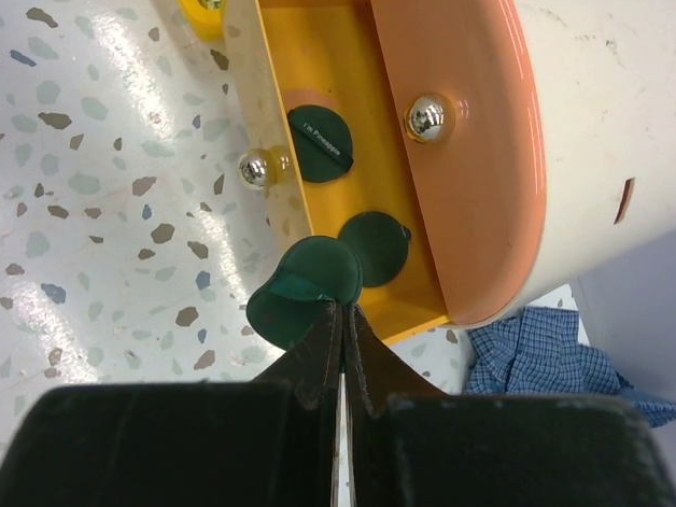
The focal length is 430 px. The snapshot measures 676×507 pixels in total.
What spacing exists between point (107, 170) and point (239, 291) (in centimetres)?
14.0

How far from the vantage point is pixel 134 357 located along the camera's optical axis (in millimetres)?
340

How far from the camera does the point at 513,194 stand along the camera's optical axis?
6.65 inches

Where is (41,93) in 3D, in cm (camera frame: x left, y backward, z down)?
(21.8, -31.5, -11.8)

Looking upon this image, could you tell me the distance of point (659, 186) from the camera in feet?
0.662

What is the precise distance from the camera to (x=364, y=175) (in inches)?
11.74

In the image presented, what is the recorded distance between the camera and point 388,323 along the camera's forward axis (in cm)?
25.0

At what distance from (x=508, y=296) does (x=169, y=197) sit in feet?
0.894

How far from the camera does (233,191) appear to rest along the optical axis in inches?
14.38

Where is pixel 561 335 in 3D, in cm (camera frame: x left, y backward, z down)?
(-26.4, -49.0, 9.6)

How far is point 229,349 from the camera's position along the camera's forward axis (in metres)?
0.367

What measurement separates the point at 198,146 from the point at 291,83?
0.379ft

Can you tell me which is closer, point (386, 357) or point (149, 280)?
point (386, 357)

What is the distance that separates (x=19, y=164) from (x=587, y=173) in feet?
1.193

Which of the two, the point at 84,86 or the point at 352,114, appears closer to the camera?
the point at 352,114

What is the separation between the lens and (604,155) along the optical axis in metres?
0.175

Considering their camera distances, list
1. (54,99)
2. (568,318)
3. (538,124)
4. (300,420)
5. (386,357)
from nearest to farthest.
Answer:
(300,420)
(386,357)
(538,124)
(54,99)
(568,318)

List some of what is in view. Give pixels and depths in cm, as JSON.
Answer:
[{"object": "open yellow drawer", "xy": [317, 60], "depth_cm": 28.5}, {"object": "dark green disc", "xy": [317, 270], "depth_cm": 15.0}]
